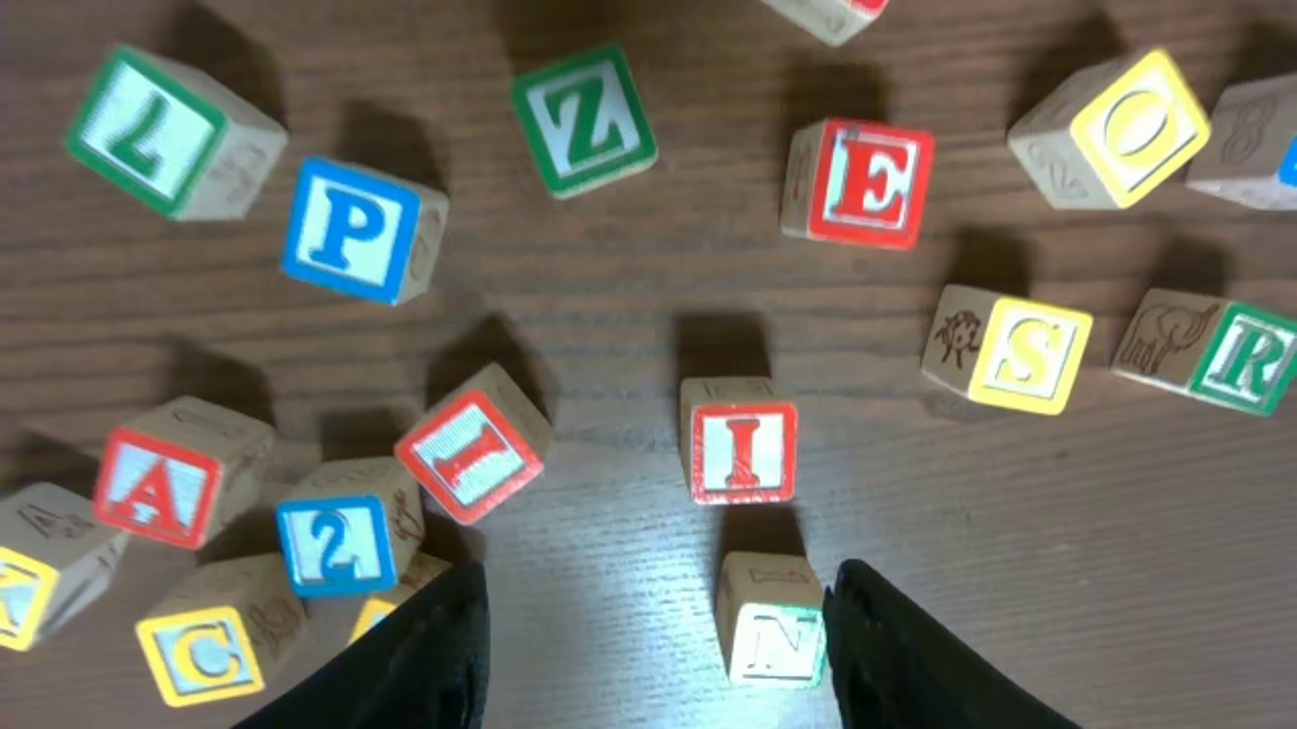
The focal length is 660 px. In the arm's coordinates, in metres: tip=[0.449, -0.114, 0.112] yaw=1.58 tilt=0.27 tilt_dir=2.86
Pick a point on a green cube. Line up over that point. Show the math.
Green cube: at (592, 142)
Spot straight below the gripper: (621, 396)
Gap right in the picture ~ -0.009 m
Gap up in the picture ~ 0.073 m
Picture right, in the arm's axes = (cos(yaw), sin(yaw)) = (cos(1.58), sin(1.58)) = (-0.009, 1.000)
Picture up, in the arm's axes = (-sin(yaw), cos(yaw)) = (-1.000, -0.009)
Move = gap right * picture right + gap up * picture up = -0.009 * (-0.009, 1.000) + 0.073 * (-1.000, -0.009) = (-0.073, -0.010) m
Target = tip + move = (0.449, -0.114) + (-0.073, -0.010) = (0.376, -0.124) m
Distance to move = sqrt((-0.073)**2 + (-0.010)**2) = 0.074 m
Lined up before moving (within 0.02 m)? 0.074 >= 0.02, so no
